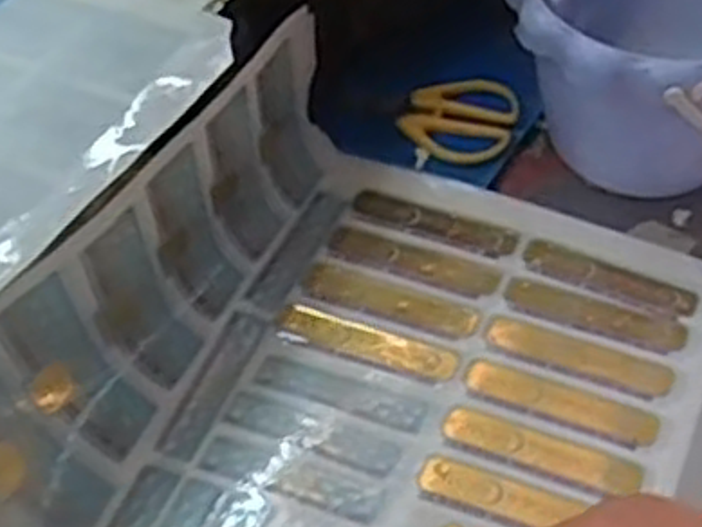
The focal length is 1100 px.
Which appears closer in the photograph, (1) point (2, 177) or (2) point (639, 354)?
(1) point (2, 177)

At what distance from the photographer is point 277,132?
583mm

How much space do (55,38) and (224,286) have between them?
0.14 m

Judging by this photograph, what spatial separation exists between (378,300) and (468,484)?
0.380ft

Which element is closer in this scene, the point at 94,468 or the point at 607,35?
the point at 94,468

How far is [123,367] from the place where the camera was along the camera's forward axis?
20.39 inches

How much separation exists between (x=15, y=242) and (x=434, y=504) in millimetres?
201

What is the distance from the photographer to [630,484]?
48.0cm

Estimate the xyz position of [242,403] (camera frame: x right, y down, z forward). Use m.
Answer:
(-0.050, 0.066, 0.528)

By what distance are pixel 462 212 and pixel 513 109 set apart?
0.239ft

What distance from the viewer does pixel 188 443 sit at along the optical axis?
519 millimetres

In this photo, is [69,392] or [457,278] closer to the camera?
[69,392]

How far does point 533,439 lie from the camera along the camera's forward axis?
49.7cm

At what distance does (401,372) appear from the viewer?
1.734 feet

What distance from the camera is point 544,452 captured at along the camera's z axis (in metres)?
0.49

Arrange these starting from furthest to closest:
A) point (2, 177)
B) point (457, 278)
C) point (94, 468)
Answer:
point (457, 278), point (94, 468), point (2, 177)

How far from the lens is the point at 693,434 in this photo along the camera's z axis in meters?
0.49

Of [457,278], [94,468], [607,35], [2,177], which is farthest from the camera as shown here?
[607,35]

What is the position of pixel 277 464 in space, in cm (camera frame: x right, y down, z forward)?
(-3.2, 9.0, 50.1)

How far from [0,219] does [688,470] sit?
1.002ft

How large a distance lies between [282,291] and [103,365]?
102 mm

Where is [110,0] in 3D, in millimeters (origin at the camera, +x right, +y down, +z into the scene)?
(-105, -117, 515)

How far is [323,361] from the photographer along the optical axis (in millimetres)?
538
